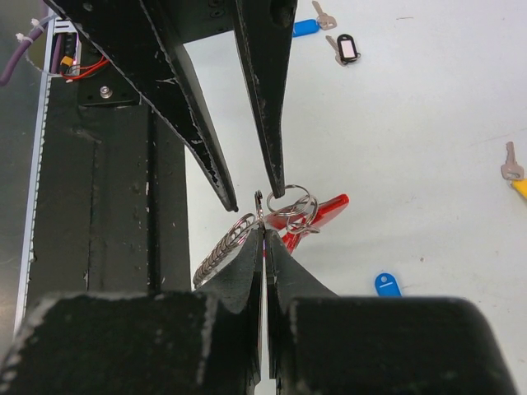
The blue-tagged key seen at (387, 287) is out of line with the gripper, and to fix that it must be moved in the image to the left.
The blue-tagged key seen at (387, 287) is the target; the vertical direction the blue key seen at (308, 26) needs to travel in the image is down.
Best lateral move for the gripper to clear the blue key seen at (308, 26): left.
